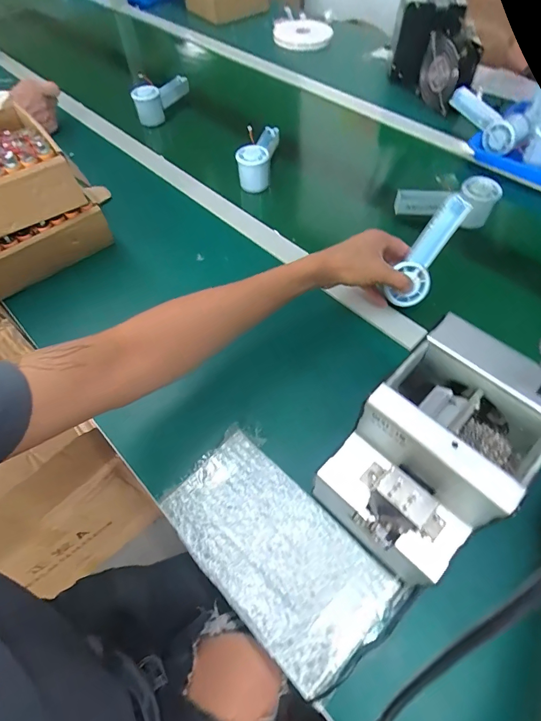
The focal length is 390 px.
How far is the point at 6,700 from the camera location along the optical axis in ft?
0.770

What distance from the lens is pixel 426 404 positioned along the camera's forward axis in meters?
0.337

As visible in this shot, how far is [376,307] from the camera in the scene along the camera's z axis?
529 millimetres

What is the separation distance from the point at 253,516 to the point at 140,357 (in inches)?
7.80

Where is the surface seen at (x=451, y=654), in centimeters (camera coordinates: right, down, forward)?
(16.5, 26.9, 35.3)

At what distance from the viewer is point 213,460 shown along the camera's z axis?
432 mm

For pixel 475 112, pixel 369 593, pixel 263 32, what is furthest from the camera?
pixel 263 32

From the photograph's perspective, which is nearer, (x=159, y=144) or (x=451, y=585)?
(x=451, y=585)

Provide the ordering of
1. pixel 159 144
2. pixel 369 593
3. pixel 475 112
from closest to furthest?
pixel 369 593 → pixel 475 112 → pixel 159 144

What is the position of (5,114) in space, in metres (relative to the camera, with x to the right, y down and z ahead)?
(-0.396, -0.368, 0.578)

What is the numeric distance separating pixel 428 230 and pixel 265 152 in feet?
1.033

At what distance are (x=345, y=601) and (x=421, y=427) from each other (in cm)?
19.0

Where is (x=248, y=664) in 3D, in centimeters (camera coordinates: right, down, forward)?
(-2.5, 34.9, 44.3)

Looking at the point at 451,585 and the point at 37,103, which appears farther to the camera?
the point at 37,103

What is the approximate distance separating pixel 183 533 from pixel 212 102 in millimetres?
994

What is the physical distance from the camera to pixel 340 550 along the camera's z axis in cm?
38.0

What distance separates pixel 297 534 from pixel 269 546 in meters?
0.031

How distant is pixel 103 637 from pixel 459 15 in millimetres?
1194

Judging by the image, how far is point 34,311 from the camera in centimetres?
62.2

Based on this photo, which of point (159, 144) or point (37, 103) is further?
point (159, 144)

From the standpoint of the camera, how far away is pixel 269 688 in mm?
427

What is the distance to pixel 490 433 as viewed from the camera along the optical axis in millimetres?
351

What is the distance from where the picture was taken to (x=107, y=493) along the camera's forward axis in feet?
2.673
